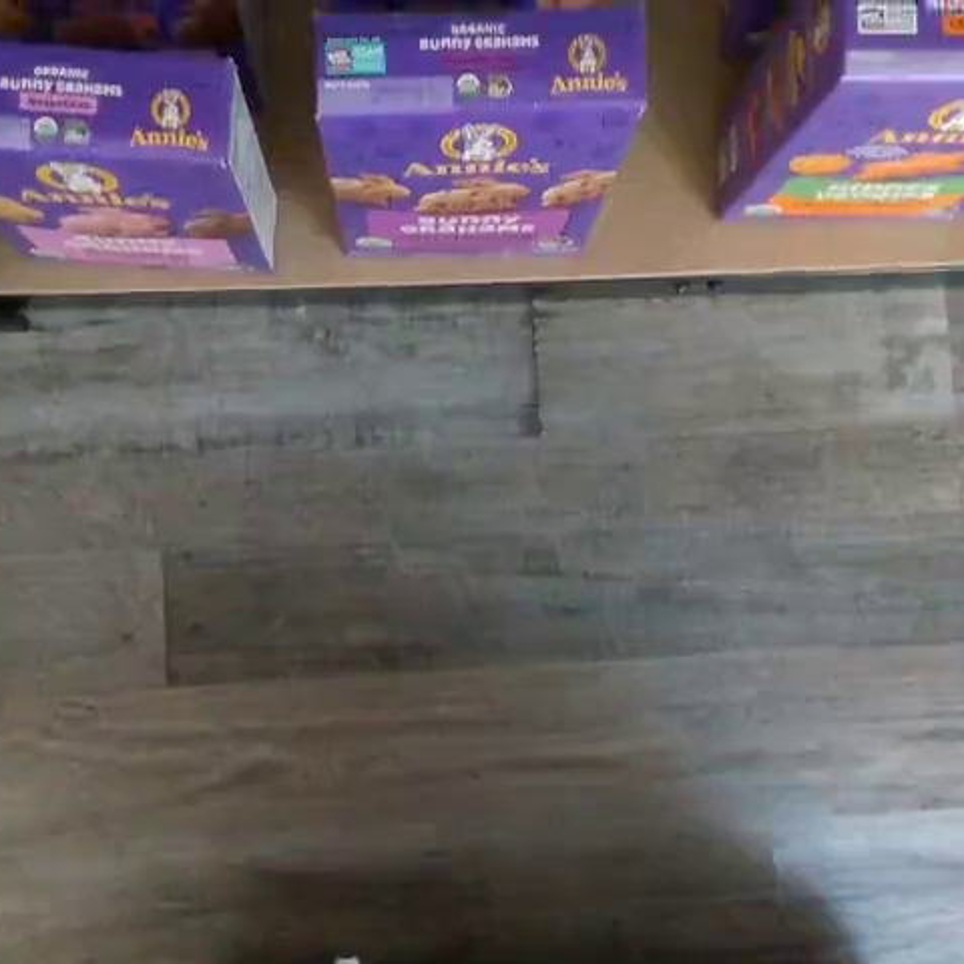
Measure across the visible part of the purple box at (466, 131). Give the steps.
Actual span ≈ 13.7 cm
Endpoints: (322, 137), (638, 125)
Span in the image = √((638 - 322)² + (137 - 125)²) = 316 px
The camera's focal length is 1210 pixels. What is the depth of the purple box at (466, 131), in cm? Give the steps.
Distance from the camera = focal length · actual span / span in the image = 1210 · 13.7 / 316 = 52.5 cm
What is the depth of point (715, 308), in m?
0.777
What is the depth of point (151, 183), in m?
0.534
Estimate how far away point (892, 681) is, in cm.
75.6
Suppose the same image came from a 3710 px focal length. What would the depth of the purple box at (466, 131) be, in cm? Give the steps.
Distance from the camera = focal length · actual span / span in the image = 3710 · 13.7 / 316 = 160.8 cm
